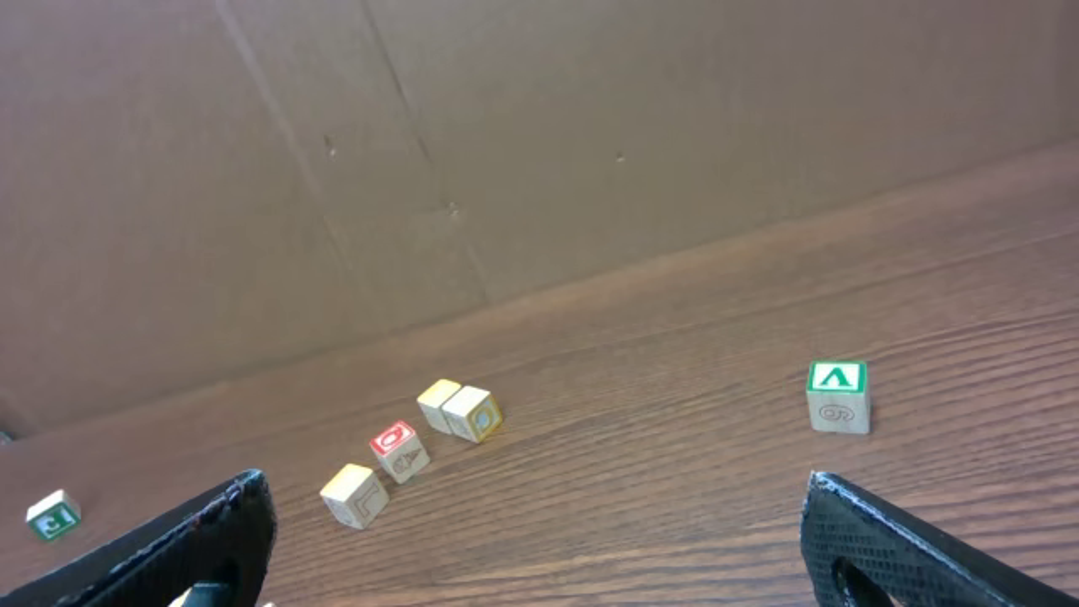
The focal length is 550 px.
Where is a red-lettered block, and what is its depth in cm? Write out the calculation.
Position in the image: (398, 449)
Edge pixels: (384, 430), (416, 472)
Span in pixels = sqrt((416 - 384)^2 + (472 - 430)^2) = 53 px
Actual span ≈ 4.0 cm
Distance = focal length * actual span / span in pixels = 550 * 4.0 / 53 = 41.5 cm
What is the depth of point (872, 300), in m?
0.41
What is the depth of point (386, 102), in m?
0.56
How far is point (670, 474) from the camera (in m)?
0.33
